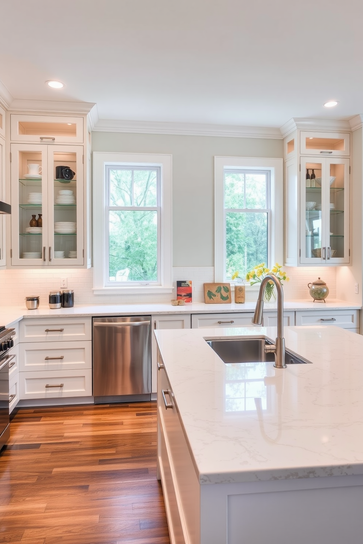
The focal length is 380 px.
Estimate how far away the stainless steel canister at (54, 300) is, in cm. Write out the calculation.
Edge pixels: (55, 291), (55, 309)
Actual span ≈ 17.3 cm
Span in the image = 309 − 291 = 18 px
Depth = focal length × actual span ÷ span in the image = 380 × 17.3 ÷ 18 = 365.2 cm
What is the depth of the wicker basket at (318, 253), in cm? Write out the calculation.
Edge pixels: (311, 252), (336, 251)
Actual span ≈ 27.0 cm
Span in the image = √((336 − 311)² + (252 − 251)²) = 25 px
Depth = focal length × actual span ÷ span in the image = 380 × 27.0 ÷ 25 = 410.4 cm
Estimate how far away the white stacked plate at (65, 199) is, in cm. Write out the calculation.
Edge pixels: (55, 199), (75, 200)
Actual span ≈ 19.2 cm
Span in the image = √((75 − 55)² + (200 − 199)²) = 20 px
Depth = focal length × actual span ÷ span in the image = 380 × 19.2 ÷ 20 = 364.8 cm
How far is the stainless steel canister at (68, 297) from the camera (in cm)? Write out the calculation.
Edge pixels: (68, 289), (68, 307)
Actual span ≈ 18.0 cm
Span in the image = 307 − 289 = 18 px
Depth = focal length × actual span ÷ span in the image = 380 × 18.0 ÷ 18 = 380.0 cm
